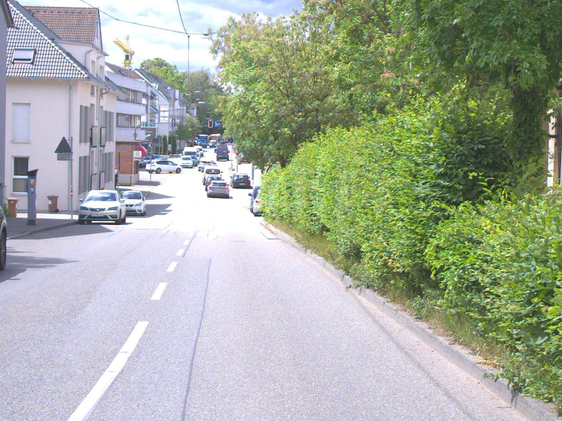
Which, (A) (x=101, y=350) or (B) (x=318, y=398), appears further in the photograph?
(A) (x=101, y=350)

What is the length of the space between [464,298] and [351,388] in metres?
2.87

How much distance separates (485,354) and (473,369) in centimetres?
33

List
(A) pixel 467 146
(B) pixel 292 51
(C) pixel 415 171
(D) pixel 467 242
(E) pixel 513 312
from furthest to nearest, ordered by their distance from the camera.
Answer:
1. (B) pixel 292 51
2. (C) pixel 415 171
3. (A) pixel 467 146
4. (D) pixel 467 242
5. (E) pixel 513 312

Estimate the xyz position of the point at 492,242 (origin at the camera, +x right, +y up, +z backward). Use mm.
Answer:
(1855, -277, -10816)

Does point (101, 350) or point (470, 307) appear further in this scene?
point (470, 307)

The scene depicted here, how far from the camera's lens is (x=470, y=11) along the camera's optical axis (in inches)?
444

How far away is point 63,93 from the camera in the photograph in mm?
68105

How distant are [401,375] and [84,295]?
733cm

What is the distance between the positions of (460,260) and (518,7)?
2481 mm

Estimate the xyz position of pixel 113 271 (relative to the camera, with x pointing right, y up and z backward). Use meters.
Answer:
(-2.84, -1.03, -20.89)

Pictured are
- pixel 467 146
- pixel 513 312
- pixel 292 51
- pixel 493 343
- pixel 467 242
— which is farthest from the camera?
pixel 292 51

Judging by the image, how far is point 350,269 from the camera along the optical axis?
2160cm

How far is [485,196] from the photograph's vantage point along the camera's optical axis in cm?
1330

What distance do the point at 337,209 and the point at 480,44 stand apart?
40.0 ft

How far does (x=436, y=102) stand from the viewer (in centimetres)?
1548

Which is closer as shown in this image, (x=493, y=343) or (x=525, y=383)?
(x=525, y=383)

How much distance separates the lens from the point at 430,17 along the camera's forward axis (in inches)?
515

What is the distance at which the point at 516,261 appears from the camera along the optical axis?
29.1 ft

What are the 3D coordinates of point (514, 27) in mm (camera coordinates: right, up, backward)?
(2125, 1652, -11198)

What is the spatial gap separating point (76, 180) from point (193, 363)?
193ft

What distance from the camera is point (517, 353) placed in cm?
1009

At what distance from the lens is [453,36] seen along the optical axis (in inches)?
488
